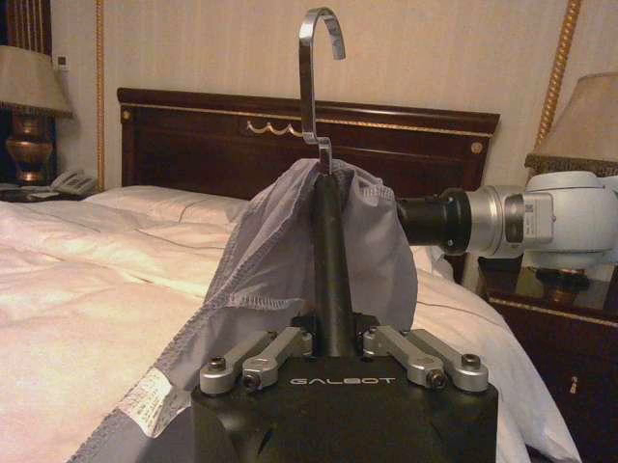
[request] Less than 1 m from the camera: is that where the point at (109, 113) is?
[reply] Nope.
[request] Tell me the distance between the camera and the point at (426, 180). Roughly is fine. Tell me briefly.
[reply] About 1.7 m from the camera.
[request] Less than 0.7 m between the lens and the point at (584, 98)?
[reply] Nope.
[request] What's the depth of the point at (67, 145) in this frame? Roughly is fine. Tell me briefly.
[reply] Roughly 2.4 m from the viewpoint.
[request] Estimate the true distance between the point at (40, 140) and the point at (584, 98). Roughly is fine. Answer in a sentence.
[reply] My estimate is 2.7 m.
